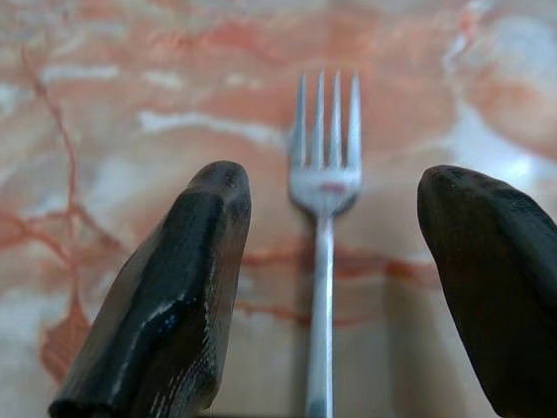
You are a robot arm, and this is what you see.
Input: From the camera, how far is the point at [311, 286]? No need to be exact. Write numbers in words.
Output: one hundred ten millimetres
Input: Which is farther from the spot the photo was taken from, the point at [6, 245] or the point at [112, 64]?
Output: the point at [112, 64]
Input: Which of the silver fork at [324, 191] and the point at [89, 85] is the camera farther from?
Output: the point at [89, 85]
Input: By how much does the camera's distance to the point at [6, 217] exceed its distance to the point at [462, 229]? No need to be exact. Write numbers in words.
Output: fifty millimetres
